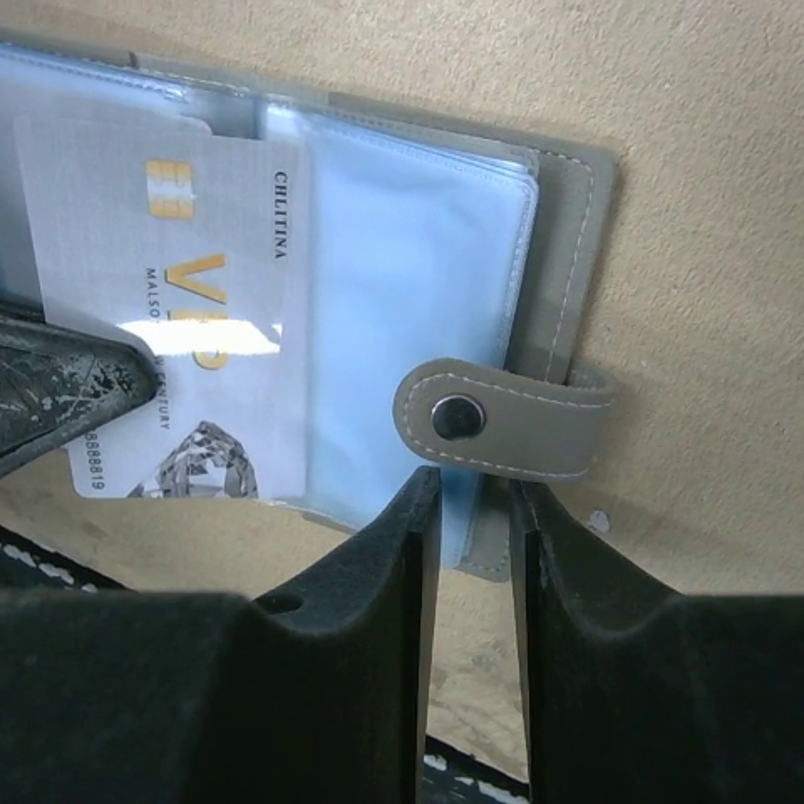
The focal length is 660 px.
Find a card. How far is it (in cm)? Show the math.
Position in the image: (170, 233)
Endpoints: (161, 131), (161, 496)
Size in pixels = 496 - 131 = 365 px
Real size ≈ 8.3 cm
Distance from the camera = focal length × real size / size in pixels = 660 × 8.3 / 365 = 15.0 cm
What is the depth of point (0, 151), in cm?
14.0
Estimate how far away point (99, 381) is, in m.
0.139
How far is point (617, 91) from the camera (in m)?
0.117
